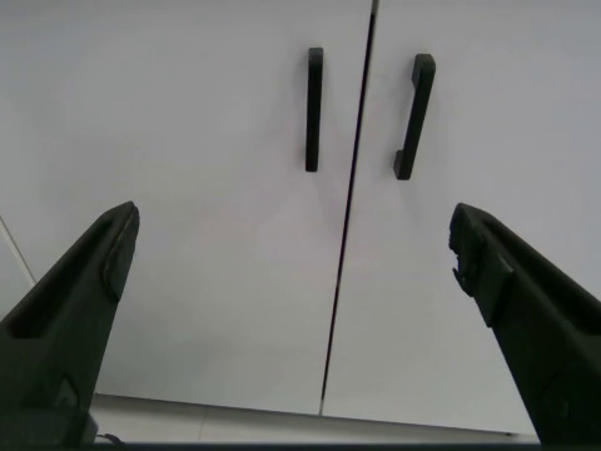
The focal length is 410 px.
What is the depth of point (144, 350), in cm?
63.9
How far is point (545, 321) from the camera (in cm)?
8.3
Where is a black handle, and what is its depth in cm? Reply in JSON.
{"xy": [425, 62], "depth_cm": 32.6}
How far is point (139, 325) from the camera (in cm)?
59.8
